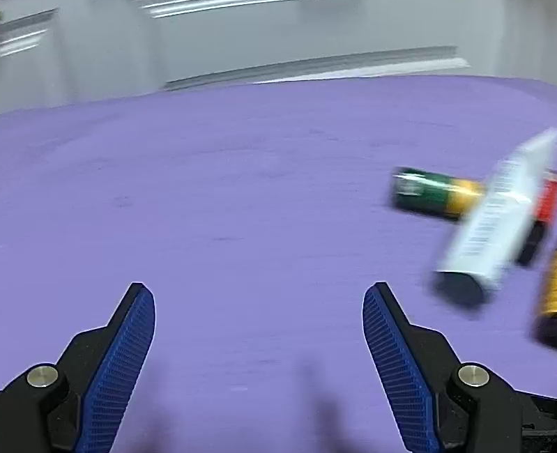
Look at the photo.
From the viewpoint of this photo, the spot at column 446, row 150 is 12 in away.
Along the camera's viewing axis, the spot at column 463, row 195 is 9 in out.
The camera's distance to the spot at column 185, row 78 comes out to 26 in.
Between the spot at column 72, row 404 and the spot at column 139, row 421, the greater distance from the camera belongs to the spot at column 139, row 421.
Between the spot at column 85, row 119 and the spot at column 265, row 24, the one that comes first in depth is the spot at column 85, row 119.
